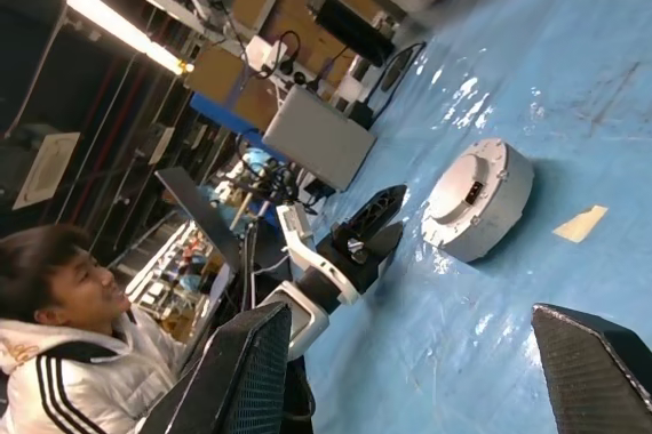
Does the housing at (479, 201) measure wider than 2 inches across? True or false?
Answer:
True
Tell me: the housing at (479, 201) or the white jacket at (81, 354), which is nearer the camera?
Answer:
That's the housing.
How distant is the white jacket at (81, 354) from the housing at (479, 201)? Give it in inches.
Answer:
My estimate is 38.5 inches.
